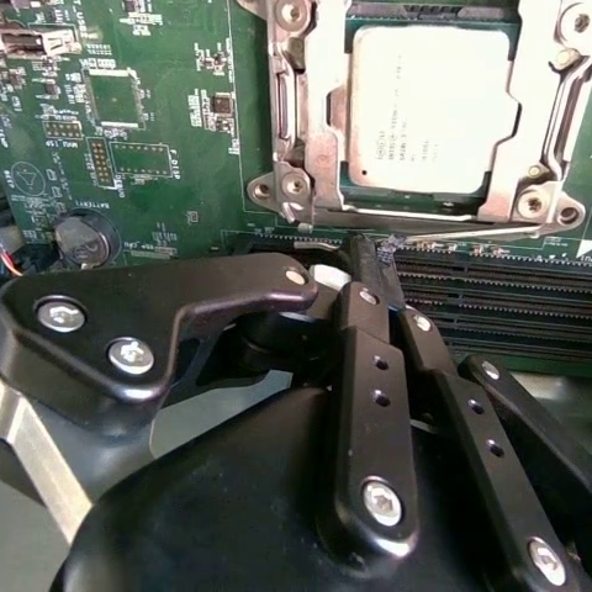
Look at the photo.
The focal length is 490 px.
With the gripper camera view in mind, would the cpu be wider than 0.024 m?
yes
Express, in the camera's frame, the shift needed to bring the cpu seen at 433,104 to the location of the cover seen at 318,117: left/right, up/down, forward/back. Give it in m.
left: 0.030 m; down: 0.001 m; forward: 0.007 m
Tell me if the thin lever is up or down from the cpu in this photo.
down
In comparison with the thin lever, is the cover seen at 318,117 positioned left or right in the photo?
left
